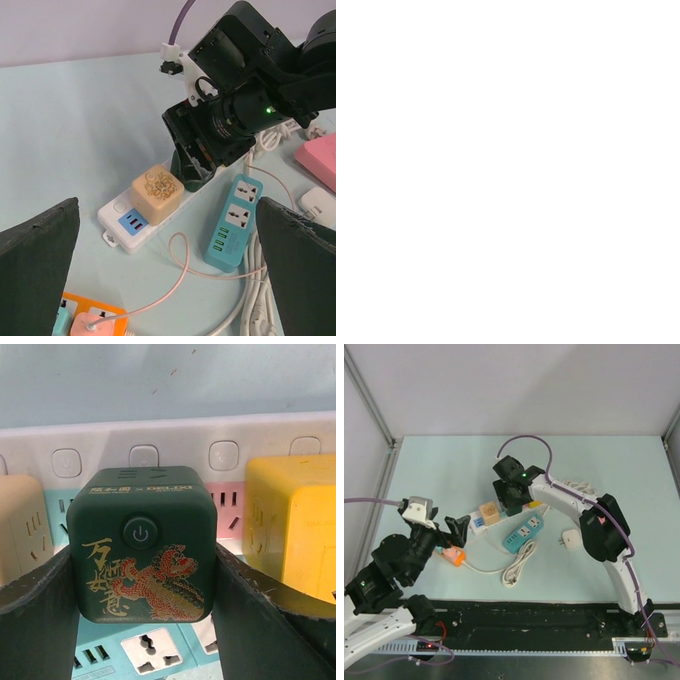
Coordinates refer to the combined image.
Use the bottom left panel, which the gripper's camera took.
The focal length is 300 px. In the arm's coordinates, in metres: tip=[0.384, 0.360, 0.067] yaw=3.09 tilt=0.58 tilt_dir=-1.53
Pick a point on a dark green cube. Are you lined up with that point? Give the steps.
Dark green cube: at (141, 543)
Where the gripper would land: (145, 547)
Gap right in the image ≈ 0.000 m
Gap up in the image ≈ 0.017 m
Image right, in the arm's axes = (cos(yaw), sin(yaw)) = (cos(3.09), sin(3.09)) = (-0.999, 0.052)
Image up, in the arm's axes = (-sin(yaw), cos(yaw)) = (-0.052, -0.999)
Move = gap right × image right + gap up × image up = 0.000 × (-0.999, 0.052) + 0.017 × (-0.052, -0.999) = (-0.001, -0.017) m
Target = tip + move = (0.384, 0.360) + (-0.001, -0.017) = (0.383, 0.343) m
Length of the move = √((-0.001)² + (-0.017)²) = 0.017 m
Lined up (within 0.02 m)? 0.017 < 0.02, so yes
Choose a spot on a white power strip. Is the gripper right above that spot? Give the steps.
White power strip: at (141, 449)
Where the gripper would land: (145, 547)
Gap right in the image ≈ -0.003 m
Gap up in the image ≈ 0.046 m
Image right, in the arm's axes = (cos(yaw), sin(yaw)) = (cos(3.09), sin(3.09)) = (-0.999, 0.052)
Image up, in the arm's axes = (-sin(yaw), cos(yaw)) = (-0.052, -0.999)
Move = gap right × image right + gap up × image up = -0.003 × (-0.999, 0.052) + 0.046 × (-0.052, -0.999) = (0.001, -0.046) m
Target = tip + move = (0.384, 0.360) + (0.001, -0.046) = (0.385, 0.314) m
Length of the move = √(0.001² + (-0.046)²) = 0.046 m
Lined up (within 0.02 m)? 0.046 ≥ 0.02, so no
